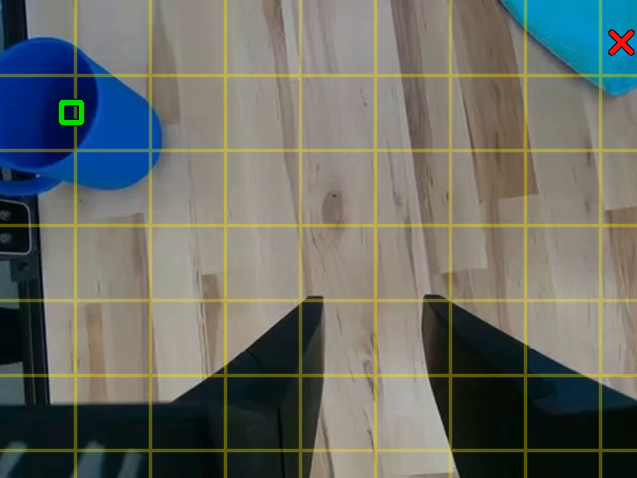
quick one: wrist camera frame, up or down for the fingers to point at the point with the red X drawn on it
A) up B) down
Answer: A
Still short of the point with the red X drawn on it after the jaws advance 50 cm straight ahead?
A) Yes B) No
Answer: B
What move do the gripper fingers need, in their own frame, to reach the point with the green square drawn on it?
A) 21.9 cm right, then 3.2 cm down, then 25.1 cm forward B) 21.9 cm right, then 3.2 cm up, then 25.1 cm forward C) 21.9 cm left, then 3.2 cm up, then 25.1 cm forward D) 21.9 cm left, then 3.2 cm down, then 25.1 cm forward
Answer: C
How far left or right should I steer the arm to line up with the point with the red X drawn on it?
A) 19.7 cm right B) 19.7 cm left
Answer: A
